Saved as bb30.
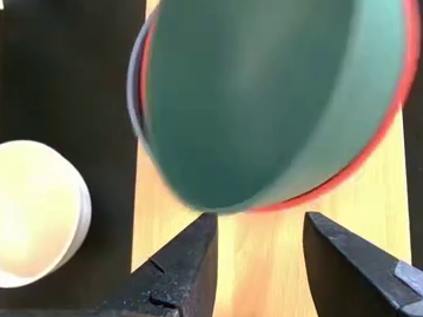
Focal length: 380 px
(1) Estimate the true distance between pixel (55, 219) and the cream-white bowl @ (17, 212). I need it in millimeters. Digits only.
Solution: 47
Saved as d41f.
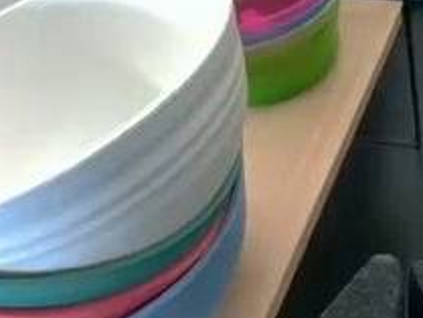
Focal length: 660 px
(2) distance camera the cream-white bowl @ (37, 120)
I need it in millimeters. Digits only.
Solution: 281
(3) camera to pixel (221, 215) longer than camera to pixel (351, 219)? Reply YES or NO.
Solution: NO
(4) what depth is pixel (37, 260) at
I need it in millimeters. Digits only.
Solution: 206
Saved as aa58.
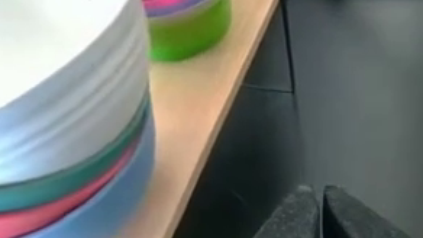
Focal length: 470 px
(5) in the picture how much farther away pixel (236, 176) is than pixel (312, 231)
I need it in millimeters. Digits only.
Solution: 404
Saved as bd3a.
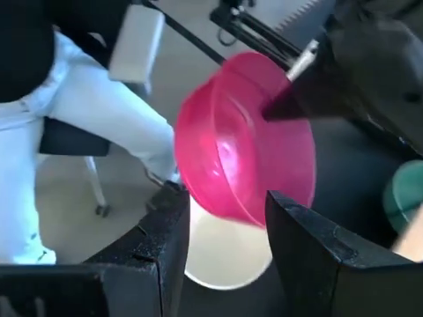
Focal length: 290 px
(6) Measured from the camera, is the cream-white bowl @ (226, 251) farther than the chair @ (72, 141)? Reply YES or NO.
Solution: NO
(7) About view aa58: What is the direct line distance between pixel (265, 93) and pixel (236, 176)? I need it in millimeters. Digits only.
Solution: 118
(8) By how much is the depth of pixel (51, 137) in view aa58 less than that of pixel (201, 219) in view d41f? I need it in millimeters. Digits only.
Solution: 40
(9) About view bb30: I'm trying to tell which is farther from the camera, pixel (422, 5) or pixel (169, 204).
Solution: pixel (422, 5)
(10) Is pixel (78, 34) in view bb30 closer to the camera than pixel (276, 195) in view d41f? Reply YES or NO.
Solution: NO
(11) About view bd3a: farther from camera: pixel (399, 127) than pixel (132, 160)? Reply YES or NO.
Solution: NO
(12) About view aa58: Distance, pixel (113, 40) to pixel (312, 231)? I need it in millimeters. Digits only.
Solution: 147
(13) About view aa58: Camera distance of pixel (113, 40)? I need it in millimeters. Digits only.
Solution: 203
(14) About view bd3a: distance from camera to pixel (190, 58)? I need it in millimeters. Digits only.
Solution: 1693
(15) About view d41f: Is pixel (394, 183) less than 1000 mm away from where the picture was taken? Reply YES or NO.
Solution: YES
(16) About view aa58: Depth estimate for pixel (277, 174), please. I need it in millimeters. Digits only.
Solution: 471
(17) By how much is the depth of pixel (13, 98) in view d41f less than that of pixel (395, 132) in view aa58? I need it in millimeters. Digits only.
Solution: 192
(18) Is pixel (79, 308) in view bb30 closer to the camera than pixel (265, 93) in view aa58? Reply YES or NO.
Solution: YES
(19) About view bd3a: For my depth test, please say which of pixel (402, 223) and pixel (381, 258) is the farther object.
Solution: pixel (402, 223)
